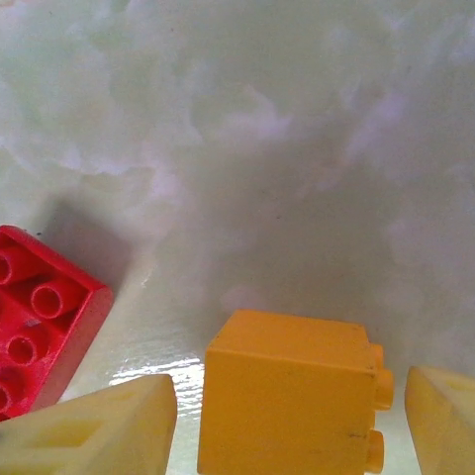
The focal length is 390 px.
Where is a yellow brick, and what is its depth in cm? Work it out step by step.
Pixel: (296, 385)
Edges: (204, 390), (389, 404)
Span in pixels = sqrt((389 - 204)^2 + (404 - 390)^2) = 186 px
Actual span: about 4.3 cm
Distance = focal length * actual span / span in pixels = 390 * 4.3 / 186 = 9.0 cm
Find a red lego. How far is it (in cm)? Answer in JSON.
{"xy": [35, 311], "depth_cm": 10.5}
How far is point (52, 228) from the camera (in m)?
0.121
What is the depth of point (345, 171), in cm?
10.9
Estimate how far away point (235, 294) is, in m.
0.117
